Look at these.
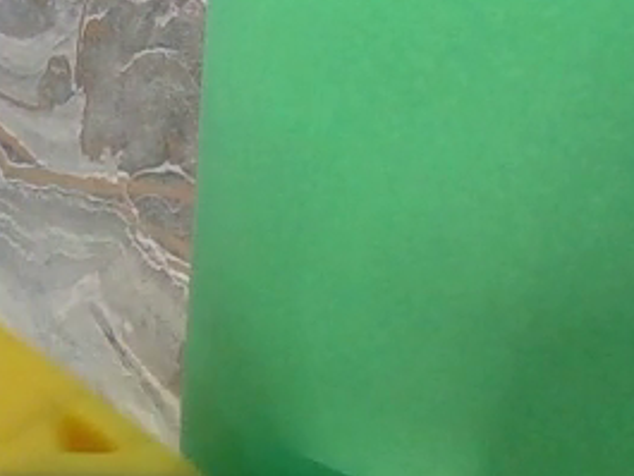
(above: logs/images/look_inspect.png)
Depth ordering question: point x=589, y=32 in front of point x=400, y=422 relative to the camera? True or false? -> true
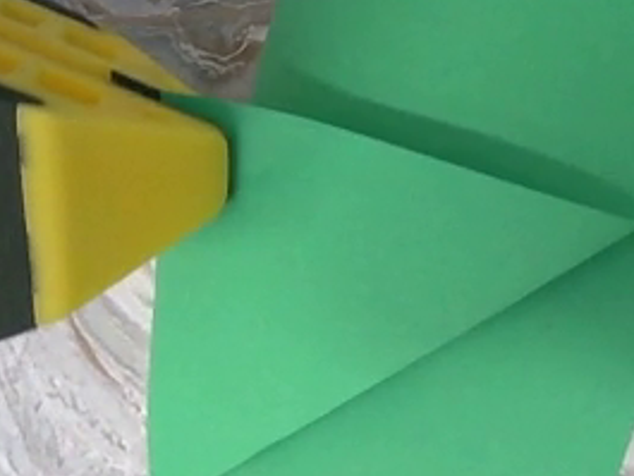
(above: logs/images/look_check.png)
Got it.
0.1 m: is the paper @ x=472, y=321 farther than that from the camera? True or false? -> true
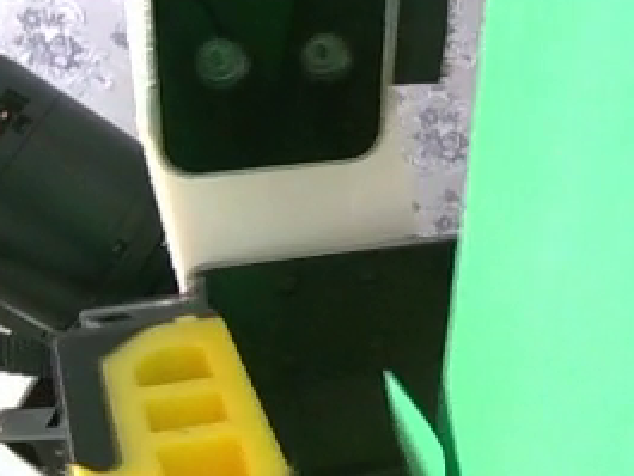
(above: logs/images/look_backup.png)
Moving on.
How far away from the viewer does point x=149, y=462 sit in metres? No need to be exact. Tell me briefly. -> 0.12 m, roughly.
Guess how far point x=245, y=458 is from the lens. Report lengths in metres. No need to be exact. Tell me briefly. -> I'd estimate 0.12 m.
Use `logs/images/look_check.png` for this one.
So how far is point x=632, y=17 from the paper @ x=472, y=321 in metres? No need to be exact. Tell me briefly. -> approx 0.05 m
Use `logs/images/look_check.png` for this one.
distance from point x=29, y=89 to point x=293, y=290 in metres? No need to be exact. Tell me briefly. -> Roughly 0.05 m.
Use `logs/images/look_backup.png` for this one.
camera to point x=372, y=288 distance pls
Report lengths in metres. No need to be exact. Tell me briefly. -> It's 0.18 m away.
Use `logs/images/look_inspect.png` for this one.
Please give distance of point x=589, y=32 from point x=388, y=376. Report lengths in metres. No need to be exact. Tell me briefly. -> They're about 0.04 m apart.
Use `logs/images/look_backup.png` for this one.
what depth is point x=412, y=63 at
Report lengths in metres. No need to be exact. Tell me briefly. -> About 0.17 m.
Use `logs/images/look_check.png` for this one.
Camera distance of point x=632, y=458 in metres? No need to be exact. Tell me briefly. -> The camera is 0.14 m from point x=632, y=458.
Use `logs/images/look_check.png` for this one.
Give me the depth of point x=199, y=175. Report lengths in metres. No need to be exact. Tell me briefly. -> 0.16 m from the camera.
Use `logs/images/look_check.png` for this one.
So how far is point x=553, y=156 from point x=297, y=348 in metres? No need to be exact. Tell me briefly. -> They're about 0.06 m apart.
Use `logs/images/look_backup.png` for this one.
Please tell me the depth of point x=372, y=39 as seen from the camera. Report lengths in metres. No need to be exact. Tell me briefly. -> Roughly 0.17 m from the viewpoint.
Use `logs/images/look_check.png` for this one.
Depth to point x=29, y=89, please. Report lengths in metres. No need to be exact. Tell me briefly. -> The depth is 0.14 m.
